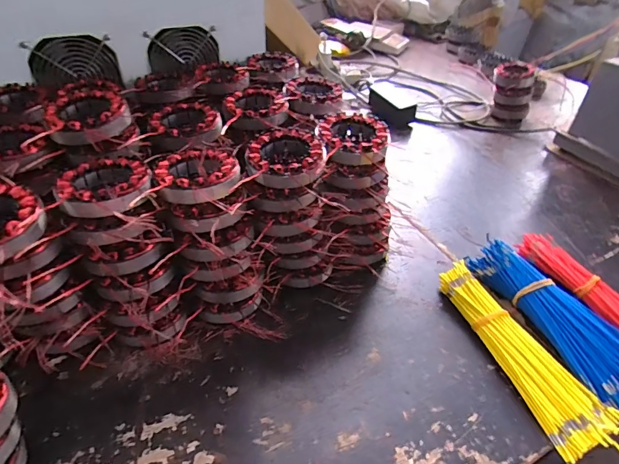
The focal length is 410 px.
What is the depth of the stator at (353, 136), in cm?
50.1
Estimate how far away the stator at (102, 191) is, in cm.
41.1
